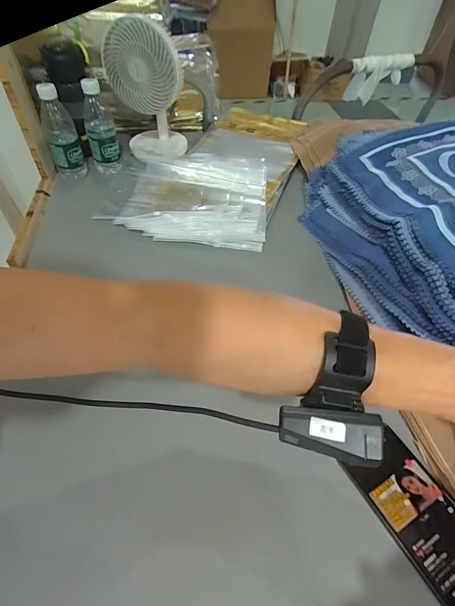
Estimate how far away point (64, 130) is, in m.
0.639
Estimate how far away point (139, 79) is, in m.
0.622
